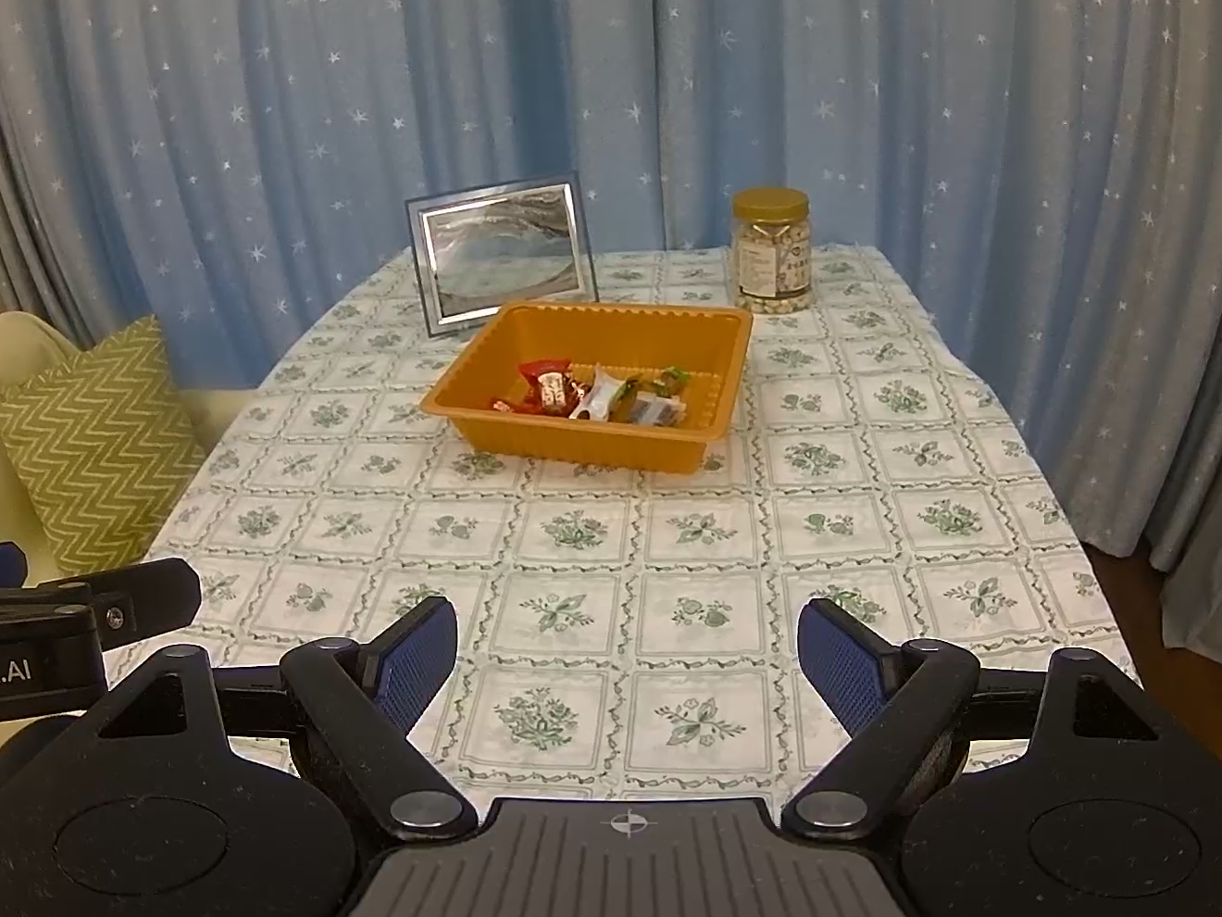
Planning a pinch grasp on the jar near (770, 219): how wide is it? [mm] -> Somewhere near 92 mm.
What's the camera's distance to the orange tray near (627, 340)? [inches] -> 28.3 in, roughly.
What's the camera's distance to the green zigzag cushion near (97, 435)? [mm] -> Somewhere near 936 mm.
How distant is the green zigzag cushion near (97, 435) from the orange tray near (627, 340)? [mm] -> ~940 mm
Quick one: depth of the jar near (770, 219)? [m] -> Somewhere near 0.765 m.
